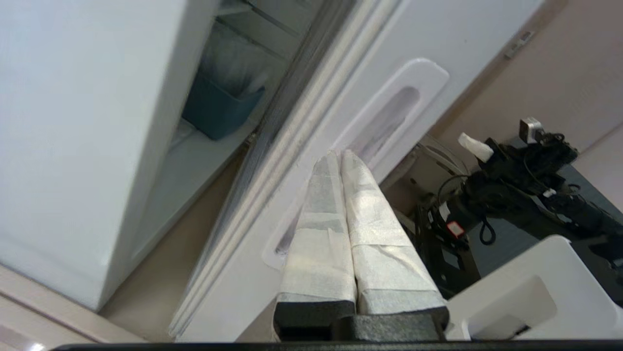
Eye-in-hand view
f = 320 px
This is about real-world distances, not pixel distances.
straight-line distance point (x=63, y=232) to point (x=555, y=207): 879 millimetres.
point (x=27, y=158) depth value: 180 millimetres.
camera-nearest of point (x=35, y=233) and point (x=183, y=252): Point (x=35, y=233).
point (x=225, y=143) camera distance: 474 millimetres.
point (x=521, y=326) camera depth: 497 millimetres.
foreground pick, point (x=63, y=232) vs point (x=555, y=207): Point (x=63, y=232).
